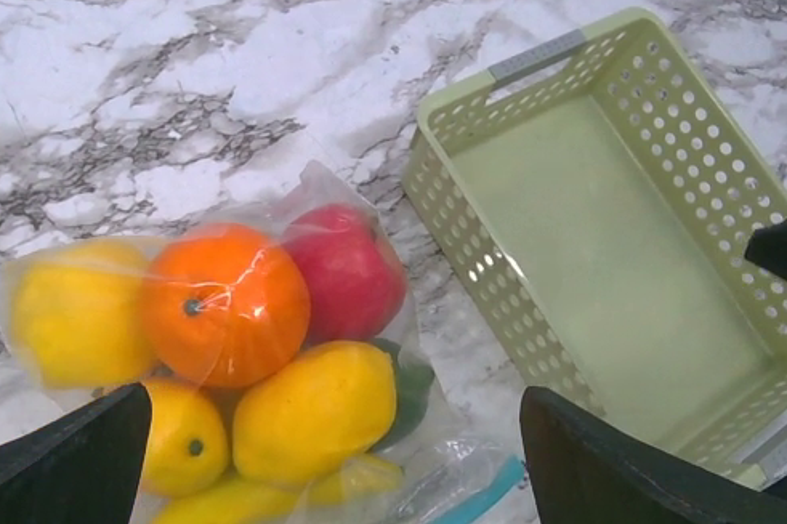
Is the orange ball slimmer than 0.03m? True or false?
false

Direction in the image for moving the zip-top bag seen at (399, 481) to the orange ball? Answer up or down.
up

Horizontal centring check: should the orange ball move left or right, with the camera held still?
right

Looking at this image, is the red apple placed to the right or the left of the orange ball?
right

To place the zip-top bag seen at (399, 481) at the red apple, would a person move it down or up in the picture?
up

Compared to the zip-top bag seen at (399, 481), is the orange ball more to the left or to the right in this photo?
left

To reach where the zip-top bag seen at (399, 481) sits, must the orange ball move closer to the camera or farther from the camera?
farther

